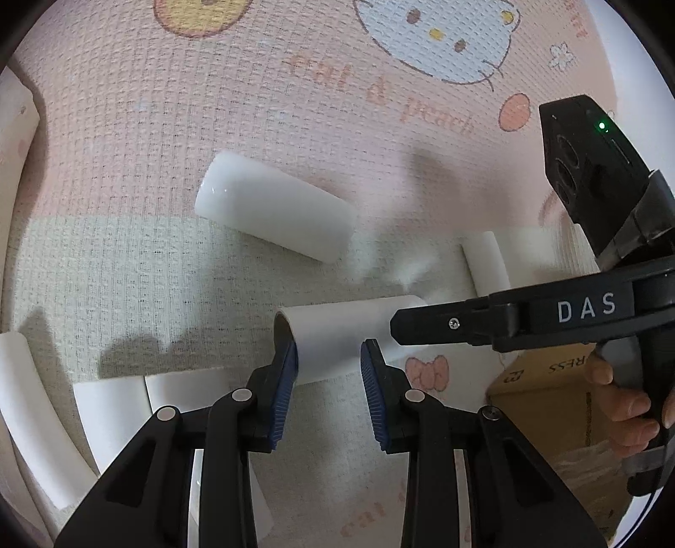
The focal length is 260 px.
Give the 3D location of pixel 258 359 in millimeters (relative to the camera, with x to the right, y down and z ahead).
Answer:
(-46, 48, 149)

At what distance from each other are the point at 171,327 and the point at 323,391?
0.342 feet

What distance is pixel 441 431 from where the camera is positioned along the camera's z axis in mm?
62

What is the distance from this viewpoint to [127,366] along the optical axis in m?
0.110

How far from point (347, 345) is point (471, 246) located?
0.689 feet

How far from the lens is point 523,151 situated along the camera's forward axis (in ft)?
0.906

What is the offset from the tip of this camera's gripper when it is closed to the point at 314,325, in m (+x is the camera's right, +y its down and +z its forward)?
(-0.010, -0.012, 0.003)

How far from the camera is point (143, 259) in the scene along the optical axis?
0.436 feet

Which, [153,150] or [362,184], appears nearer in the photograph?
[153,150]

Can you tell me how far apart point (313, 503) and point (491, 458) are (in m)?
0.139

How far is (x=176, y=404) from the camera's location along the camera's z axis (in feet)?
0.302

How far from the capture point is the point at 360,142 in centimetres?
21.0

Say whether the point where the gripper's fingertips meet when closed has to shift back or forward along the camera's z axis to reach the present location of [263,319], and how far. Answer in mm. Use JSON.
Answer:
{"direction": "forward", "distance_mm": 27}

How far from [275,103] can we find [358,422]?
0.239 metres

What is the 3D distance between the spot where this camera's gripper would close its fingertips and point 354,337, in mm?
15

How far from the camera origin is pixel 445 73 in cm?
17.6

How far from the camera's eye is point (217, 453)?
0.171 feet

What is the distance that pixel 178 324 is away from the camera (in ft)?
0.438

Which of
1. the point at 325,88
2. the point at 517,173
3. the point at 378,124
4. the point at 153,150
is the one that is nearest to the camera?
the point at 153,150

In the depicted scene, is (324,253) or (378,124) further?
(378,124)

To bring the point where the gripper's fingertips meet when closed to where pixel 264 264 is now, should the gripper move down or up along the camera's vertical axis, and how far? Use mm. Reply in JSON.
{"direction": "up", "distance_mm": 45}

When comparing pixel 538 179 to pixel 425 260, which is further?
pixel 538 179

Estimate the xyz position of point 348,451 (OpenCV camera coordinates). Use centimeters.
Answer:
(1.0, 11.8, 15.1)

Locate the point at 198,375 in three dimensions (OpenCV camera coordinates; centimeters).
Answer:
(-6.2, 4.3, 10.1)

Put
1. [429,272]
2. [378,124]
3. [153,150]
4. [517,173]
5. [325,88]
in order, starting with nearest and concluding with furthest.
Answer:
[153,150]
[325,88]
[378,124]
[429,272]
[517,173]

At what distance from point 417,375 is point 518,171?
348 mm

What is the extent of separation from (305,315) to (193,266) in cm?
7.9
